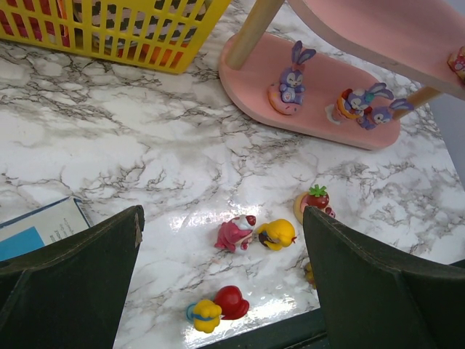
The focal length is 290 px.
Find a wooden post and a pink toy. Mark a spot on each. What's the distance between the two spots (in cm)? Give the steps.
Wooden post: pixel (264, 11), depth ≈ 35.0 cm
Pink toy: pixel (235, 233), depth ≈ 33.2 cm
Difference in the image plane ≈ 27.3 cm
Depth difference = 35.0 - 33.2 = 1.8 cm
Distance = √(difference in the image plane² + depth difference²) = √(27.3² + 1.8²) = 27.4 cm
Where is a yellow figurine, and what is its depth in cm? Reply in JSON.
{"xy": [277, 234], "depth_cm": 35.8}
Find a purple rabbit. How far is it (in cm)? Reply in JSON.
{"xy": [381, 114], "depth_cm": 48.6}
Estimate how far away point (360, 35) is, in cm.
31.1
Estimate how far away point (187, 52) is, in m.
0.376
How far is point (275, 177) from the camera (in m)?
0.444
